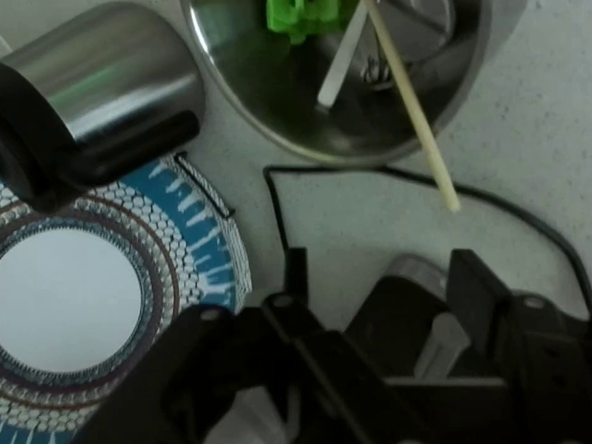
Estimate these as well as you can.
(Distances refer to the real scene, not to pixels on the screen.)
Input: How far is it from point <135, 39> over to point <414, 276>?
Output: 321 mm
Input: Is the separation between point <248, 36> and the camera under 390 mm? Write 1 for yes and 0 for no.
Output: 1
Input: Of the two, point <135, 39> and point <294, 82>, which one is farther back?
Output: point <135, 39>
